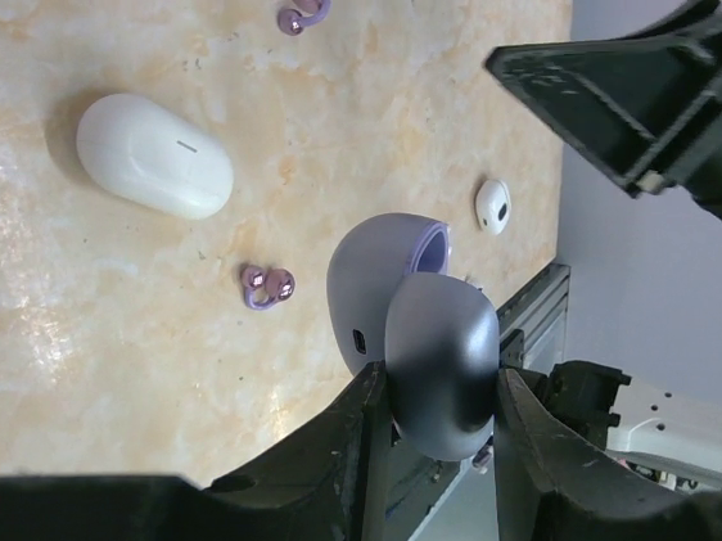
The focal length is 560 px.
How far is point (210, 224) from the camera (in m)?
0.274
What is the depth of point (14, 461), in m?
0.214
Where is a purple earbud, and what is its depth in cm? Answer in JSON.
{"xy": [267, 287], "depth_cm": 31.2}
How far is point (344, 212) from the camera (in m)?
0.366
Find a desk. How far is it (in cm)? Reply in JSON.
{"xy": [14, 334], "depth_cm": 20.6}
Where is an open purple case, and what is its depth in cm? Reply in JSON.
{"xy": [374, 276], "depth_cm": 13.7}
